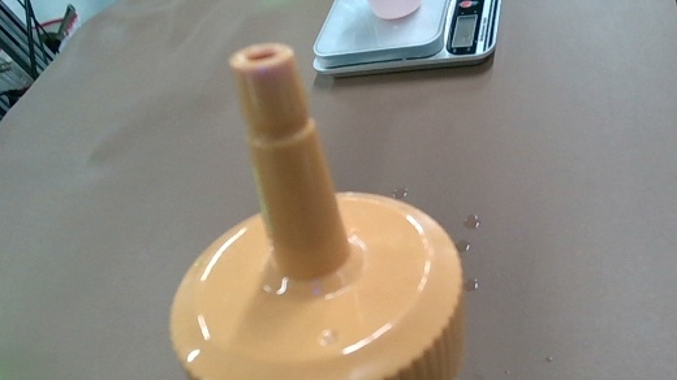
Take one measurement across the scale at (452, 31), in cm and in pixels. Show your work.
Actual size ~ 19.8 cm
Edge pixels: (321, 30), (499, 13)
Size in pixels = sqrt((499 - 321)**2 + (30 - 13)**2) = 179 px
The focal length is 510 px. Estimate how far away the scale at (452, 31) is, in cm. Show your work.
Distance = focal length * actual size / size in pixels = 510 * 19.8 / 179 = 56.4 cm
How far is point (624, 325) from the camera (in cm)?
32.8
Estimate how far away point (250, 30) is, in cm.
69.1
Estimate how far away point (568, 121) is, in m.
0.447
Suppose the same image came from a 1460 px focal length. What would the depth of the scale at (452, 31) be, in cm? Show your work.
Distance = focal length * actual size / size in pixels = 1460 * 19.8 / 179 = 161.5 cm
